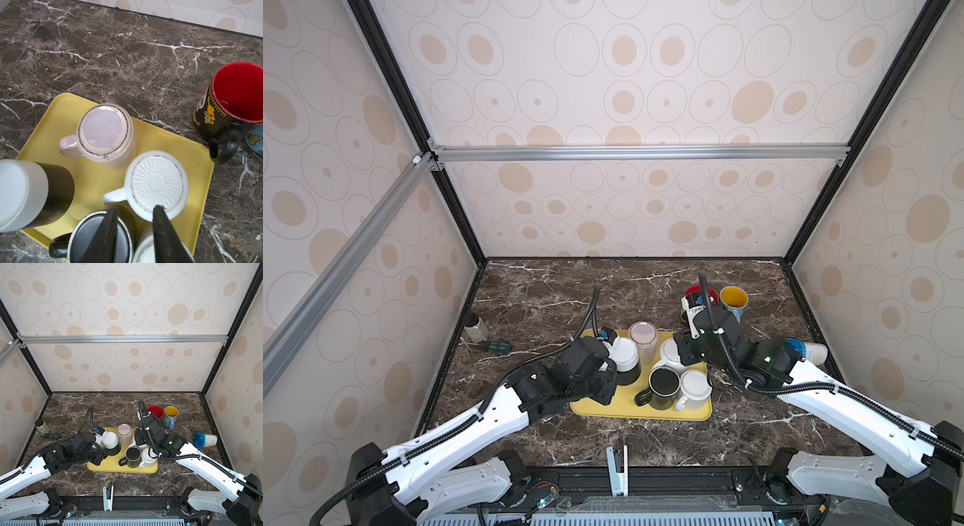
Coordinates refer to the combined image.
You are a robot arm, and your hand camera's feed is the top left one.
gripper advance to level with the black-and-white mug at (0, 195) - 0.049 metres
the black-and-white mug at (0, 195) lateral offset from jaws - left 0.140 metres
